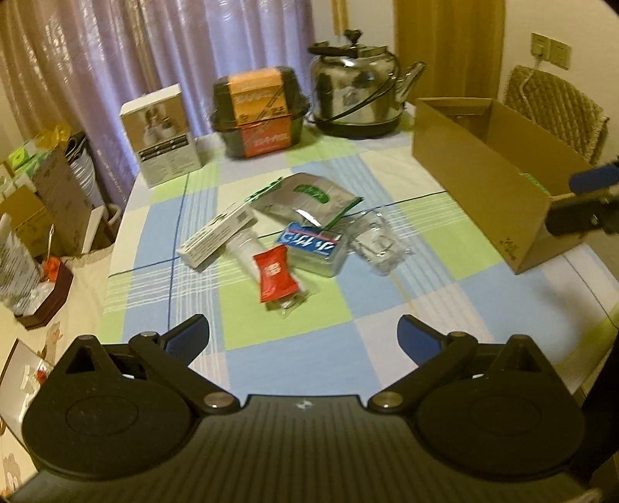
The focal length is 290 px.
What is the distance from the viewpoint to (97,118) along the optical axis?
3.890 ft

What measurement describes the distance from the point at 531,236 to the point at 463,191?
157 mm

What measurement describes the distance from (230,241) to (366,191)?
24.2cm

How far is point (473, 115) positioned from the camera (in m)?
0.493

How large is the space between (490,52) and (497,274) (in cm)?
95.3

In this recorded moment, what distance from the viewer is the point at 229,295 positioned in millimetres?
357

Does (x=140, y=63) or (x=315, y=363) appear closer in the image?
(x=315, y=363)

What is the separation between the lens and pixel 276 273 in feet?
1.102

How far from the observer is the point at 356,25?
82.3 cm

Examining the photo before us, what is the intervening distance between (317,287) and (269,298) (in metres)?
0.064

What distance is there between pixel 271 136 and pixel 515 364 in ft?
1.911

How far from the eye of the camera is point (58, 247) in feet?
2.765

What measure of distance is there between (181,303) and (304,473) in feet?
1.163

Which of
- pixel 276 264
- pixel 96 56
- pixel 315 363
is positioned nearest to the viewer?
pixel 315 363

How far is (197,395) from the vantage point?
6.0 centimetres

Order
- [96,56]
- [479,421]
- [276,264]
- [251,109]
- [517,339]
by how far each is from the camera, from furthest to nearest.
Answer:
[96,56] → [251,109] → [276,264] → [517,339] → [479,421]

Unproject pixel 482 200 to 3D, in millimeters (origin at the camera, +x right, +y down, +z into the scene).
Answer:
(265, -67, 364)

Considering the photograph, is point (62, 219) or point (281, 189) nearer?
point (281, 189)

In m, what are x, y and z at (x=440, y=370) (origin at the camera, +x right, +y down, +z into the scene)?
(0.039, 0.035, 0.069)

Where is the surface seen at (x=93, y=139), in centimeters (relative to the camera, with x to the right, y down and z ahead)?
(-120.4, -61.2, 124.5)

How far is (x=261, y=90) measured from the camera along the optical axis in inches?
19.42

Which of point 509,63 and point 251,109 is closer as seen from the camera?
point 251,109

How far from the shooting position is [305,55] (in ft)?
4.408
